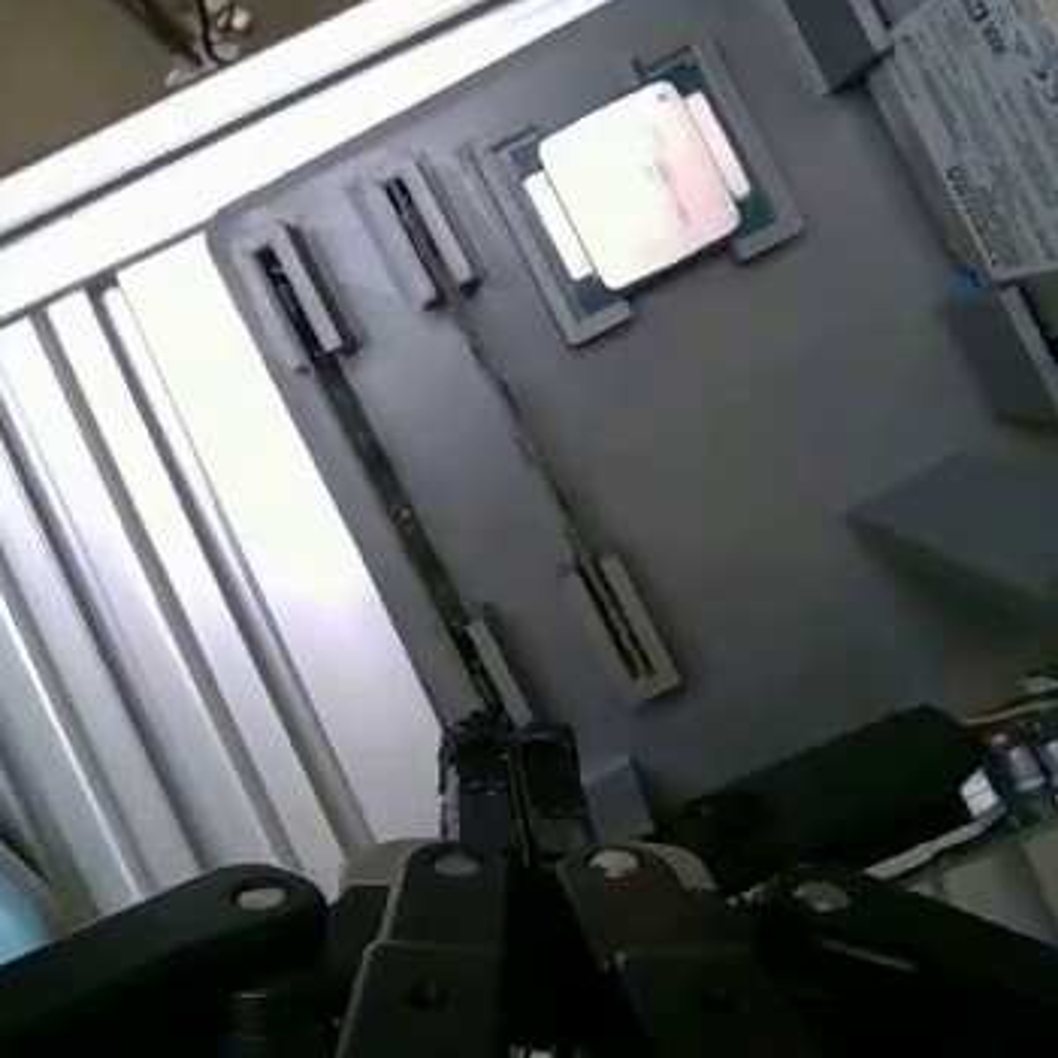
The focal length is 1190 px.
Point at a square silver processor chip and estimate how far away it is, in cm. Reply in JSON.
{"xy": [642, 182], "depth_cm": 29.3}
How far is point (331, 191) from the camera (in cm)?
31.2
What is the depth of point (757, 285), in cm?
30.3
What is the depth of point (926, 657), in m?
0.301
